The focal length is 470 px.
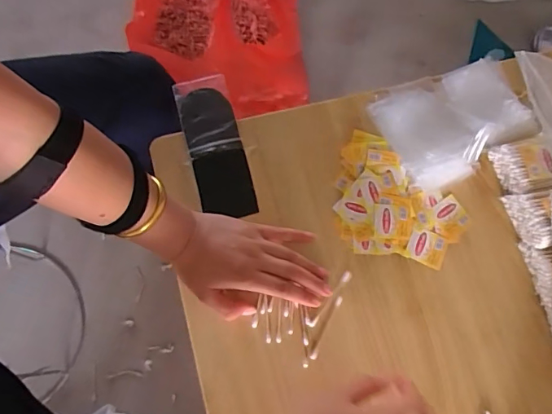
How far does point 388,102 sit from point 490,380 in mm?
335

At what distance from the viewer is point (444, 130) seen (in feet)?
1.856

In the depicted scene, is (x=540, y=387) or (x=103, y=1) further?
(x=103, y=1)

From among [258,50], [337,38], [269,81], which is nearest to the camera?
[258,50]

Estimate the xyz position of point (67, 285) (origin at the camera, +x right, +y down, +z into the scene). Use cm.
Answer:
(-44.8, 16.9, 100.5)

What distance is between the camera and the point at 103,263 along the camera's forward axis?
102.0 cm

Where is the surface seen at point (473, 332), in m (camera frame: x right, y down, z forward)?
(0.216, 0.137, 0.511)

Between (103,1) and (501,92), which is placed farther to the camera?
(103,1)

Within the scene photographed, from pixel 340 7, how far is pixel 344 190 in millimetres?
923

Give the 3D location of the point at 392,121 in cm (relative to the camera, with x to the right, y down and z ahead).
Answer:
(14.2, -10.4, 57.0)

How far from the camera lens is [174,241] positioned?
46.5 cm

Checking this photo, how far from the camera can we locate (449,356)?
0.499m

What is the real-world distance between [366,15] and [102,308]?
3.295ft

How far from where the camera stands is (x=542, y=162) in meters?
0.515

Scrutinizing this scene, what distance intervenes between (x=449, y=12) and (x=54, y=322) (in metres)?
1.257

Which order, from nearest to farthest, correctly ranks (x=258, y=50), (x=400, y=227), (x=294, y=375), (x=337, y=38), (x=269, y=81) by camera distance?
(x=294, y=375), (x=400, y=227), (x=258, y=50), (x=269, y=81), (x=337, y=38)

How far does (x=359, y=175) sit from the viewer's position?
54.7 cm

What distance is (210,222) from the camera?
50.6cm

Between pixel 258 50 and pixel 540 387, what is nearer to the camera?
pixel 540 387

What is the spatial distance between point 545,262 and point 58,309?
2.969 feet

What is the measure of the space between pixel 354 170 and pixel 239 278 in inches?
7.47

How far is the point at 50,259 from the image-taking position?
1009 millimetres

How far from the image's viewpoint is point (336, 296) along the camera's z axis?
1.680 feet
